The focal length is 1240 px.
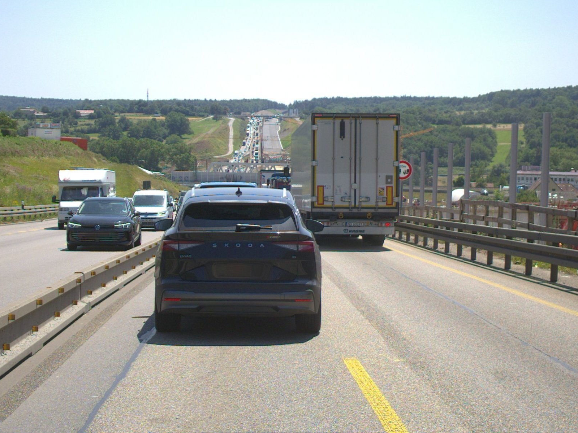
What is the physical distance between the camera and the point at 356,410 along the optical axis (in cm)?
890

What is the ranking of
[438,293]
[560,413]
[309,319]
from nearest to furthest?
[560,413] → [309,319] → [438,293]

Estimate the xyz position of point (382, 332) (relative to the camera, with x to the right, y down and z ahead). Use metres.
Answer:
(1.06, 1.30, 13.98)

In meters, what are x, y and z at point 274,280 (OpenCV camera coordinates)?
(-0.15, 0.64, 12.48)

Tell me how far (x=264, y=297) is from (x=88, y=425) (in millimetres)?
4311

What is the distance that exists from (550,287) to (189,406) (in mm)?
13438

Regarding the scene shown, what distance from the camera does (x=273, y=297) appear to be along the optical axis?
485 inches

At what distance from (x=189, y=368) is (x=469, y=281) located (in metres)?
12.3

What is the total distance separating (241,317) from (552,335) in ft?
12.3

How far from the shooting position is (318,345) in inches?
500

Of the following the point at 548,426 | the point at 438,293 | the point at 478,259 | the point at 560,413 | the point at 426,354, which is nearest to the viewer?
the point at 548,426

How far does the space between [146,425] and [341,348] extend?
4.47 m

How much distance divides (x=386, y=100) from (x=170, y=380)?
2661 cm

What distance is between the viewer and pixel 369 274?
2438 centimetres

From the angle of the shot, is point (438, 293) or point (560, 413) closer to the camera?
point (560, 413)

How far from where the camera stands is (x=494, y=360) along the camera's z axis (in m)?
11.7

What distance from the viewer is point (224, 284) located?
492 inches

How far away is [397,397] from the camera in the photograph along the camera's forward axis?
9488 mm

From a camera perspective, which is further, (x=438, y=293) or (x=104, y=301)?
(x=438, y=293)

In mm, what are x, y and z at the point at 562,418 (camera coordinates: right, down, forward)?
(1918, 1406, 8722)

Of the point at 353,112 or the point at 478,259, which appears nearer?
the point at 478,259

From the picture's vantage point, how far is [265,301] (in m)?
12.4

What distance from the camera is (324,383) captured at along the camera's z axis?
399 inches
